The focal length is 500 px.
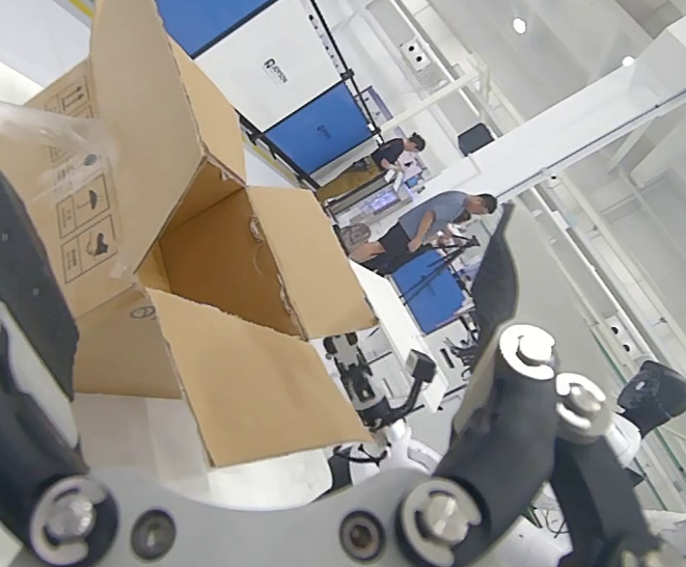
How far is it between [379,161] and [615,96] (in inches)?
95.49

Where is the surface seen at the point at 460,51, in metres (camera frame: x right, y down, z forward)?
(1.705, -3.284, 6.924)

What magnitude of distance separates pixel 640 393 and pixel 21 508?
7.491 ft

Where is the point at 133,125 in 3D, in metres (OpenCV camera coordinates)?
(-0.137, -0.103, 0.301)

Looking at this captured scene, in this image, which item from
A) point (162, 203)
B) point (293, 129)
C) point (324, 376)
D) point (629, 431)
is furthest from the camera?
point (293, 129)

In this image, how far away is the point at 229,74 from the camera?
3542mm

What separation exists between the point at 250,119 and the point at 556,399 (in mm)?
4436

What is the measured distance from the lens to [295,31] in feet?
11.258

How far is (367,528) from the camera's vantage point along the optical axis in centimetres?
7.0

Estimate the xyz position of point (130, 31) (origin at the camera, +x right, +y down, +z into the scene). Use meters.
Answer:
(-0.149, -0.177, 0.310)

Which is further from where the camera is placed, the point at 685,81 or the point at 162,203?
the point at 685,81

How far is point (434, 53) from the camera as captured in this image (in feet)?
22.449

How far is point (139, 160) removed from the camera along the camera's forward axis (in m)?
0.294

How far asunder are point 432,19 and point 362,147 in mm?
2812

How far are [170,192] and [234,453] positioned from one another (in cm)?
15.0

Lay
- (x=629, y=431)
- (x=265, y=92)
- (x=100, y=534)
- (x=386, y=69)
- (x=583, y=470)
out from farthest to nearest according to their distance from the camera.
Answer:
(x=386, y=69)
(x=265, y=92)
(x=629, y=431)
(x=583, y=470)
(x=100, y=534)

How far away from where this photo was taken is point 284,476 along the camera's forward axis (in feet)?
2.404

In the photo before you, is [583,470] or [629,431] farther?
[629,431]

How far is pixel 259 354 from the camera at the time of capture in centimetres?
41.4

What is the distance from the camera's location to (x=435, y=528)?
0.066m

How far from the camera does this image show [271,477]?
2.300 feet

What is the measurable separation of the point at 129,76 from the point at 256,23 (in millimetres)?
3341

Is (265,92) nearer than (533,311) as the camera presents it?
No
